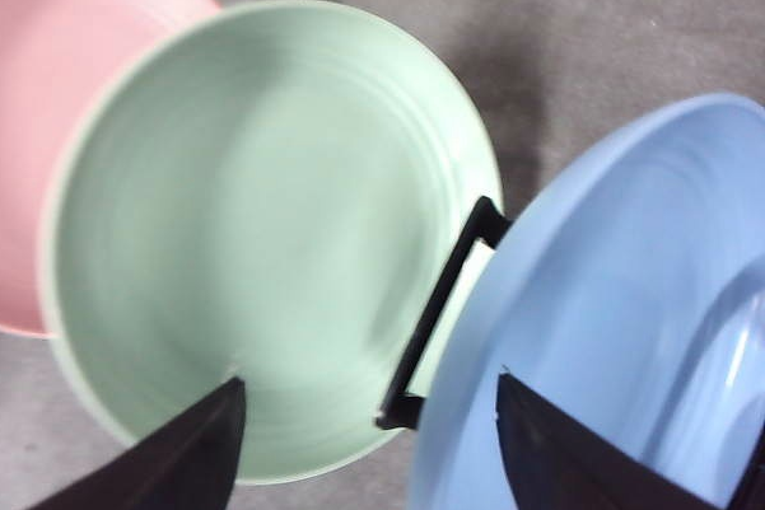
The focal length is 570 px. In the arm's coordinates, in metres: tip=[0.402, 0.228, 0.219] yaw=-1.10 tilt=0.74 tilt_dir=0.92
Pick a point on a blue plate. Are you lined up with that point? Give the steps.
Blue plate: pixel (612, 324)
Where the gripper would land if it went straight down: (501, 413)
Error right in the image ≈ 0.052 m
Error up in the image ≈ 0.024 m
Image right, in the arm's axes = (cos(yaw), sin(yaw)) = (cos(-1.10), sin(-1.10)) = (0.454, -0.891)
Image up, in the arm's axes = (-sin(yaw), cos(yaw)) = (0.891, 0.454)
Move = error right * image right + error up * image up = 0.052 * (0.454, -0.891) + 0.024 * (0.891, 0.454) = (0.045, -0.035) m
Target = tip + move = (0.402, 0.228) + (0.045, -0.035) = (0.447, 0.193) m
Length of the move = sqrt(0.045^2 + (-0.035)^2) = 0.057 m
Lined up (within 0.02 m)? 0.057 >= 0.02, so no
